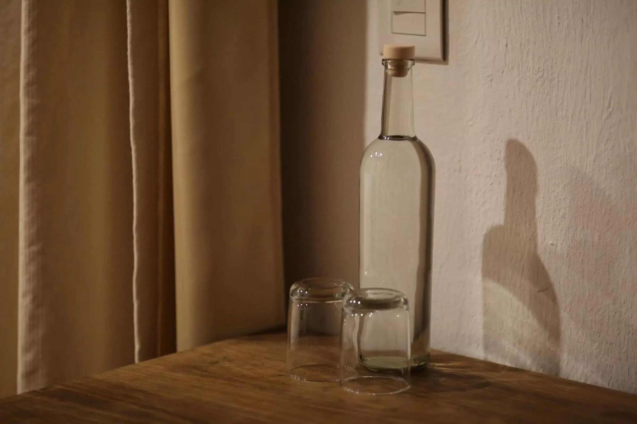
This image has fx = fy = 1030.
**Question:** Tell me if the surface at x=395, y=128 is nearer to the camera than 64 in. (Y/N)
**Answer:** Y

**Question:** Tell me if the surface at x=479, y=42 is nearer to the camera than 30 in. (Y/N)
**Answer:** N

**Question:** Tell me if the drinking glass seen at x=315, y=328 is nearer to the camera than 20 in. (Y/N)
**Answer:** N

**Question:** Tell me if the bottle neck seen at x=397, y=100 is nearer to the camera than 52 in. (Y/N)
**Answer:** Y

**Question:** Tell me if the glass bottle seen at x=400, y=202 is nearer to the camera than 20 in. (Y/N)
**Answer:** N

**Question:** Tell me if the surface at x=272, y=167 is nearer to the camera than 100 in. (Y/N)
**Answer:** Y

